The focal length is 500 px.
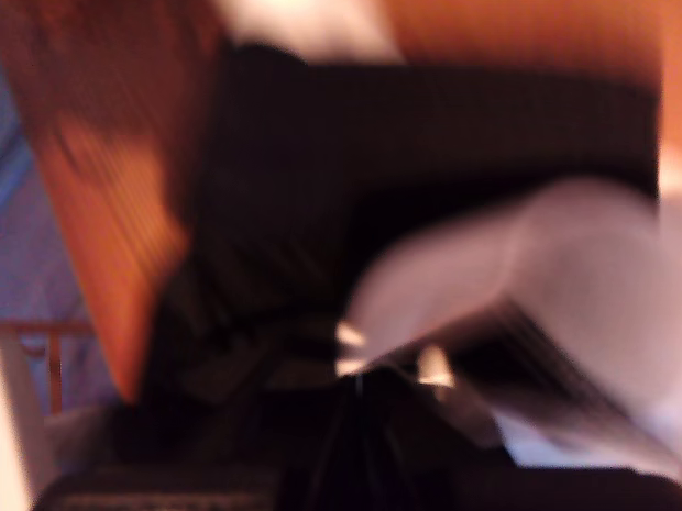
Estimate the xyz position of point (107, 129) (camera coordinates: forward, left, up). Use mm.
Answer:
(323, 148, 81)

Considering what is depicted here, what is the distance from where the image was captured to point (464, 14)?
7.85 inches

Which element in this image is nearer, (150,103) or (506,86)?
(506,86)

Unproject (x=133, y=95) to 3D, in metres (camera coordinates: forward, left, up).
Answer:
(0.315, 0.128, 0.100)

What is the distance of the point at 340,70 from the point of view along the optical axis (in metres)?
0.23

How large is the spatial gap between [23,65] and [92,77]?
12.0 centimetres

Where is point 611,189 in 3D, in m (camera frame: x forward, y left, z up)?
(0.165, -0.089, 0.022)

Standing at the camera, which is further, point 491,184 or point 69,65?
point 69,65

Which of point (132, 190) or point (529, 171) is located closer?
point (529, 171)

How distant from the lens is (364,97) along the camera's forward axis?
0.22 m

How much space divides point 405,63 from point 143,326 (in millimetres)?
185

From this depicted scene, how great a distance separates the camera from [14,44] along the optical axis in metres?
0.44

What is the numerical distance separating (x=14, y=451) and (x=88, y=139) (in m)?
0.20

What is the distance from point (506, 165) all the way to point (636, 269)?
0.06 metres

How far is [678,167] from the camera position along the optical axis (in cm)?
14.8

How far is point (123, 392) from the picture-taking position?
0.880 ft

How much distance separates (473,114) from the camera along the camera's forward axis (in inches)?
7.70

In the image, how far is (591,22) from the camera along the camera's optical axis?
0.17m

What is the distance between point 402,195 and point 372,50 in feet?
0.22

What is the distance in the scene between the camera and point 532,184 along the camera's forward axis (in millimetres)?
178
